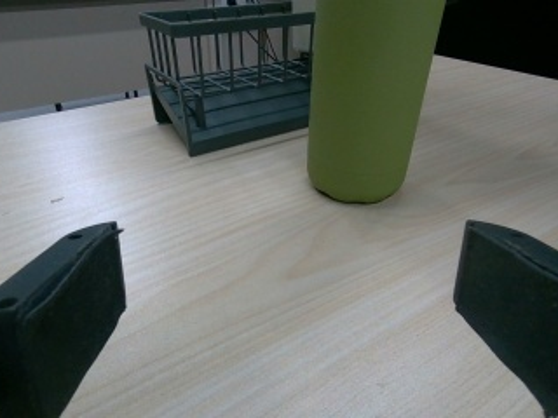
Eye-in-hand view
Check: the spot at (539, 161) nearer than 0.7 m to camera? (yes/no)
Yes
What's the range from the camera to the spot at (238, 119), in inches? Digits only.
13.6
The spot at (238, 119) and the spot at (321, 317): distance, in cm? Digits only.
22.1
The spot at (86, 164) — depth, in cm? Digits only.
30.6
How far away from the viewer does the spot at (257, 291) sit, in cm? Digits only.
19.1
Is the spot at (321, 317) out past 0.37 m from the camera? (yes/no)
No
